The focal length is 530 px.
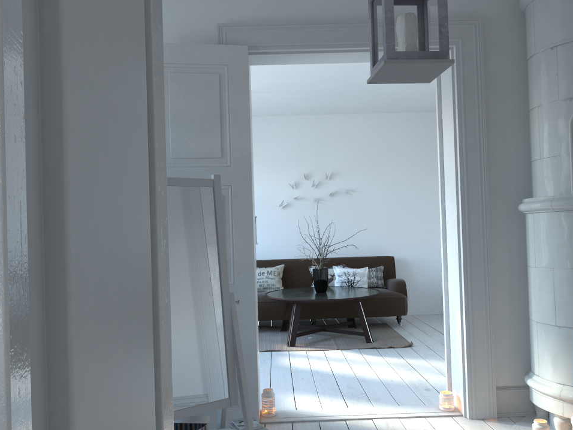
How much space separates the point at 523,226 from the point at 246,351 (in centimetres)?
191

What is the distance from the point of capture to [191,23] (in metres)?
3.37

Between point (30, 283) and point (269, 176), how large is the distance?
7.07 metres

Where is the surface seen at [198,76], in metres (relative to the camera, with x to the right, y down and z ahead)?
(-0.53, -0.84, 3.22)

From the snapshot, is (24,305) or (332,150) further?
(332,150)

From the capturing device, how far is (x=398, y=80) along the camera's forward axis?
186 cm

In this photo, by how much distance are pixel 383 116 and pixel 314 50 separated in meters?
4.22

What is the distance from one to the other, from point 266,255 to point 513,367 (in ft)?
14.2

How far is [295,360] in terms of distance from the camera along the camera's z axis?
16.2 ft

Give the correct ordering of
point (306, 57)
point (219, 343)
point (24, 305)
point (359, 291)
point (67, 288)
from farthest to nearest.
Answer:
1. point (359, 291)
2. point (306, 57)
3. point (219, 343)
4. point (67, 288)
5. point (24, 305)

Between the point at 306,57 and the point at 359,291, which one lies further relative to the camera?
the point at 359,291

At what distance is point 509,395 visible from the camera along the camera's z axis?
333 centimetres

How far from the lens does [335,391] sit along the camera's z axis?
3932 millimetres

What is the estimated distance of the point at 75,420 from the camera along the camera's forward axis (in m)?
0.31

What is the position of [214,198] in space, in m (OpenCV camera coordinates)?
(-0.36, -0.08, 2.67)

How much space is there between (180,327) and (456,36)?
243 cm

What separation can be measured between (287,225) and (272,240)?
286 millimetres

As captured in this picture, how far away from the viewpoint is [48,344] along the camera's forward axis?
310mm

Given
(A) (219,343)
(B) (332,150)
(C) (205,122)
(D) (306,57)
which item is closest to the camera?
(A) (219,343)

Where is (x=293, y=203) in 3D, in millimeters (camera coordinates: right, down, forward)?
(103, -165, 7337)

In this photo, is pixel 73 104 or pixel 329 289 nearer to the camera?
pixel 73 104

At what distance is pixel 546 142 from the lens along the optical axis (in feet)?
9.96

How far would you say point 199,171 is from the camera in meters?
3.20
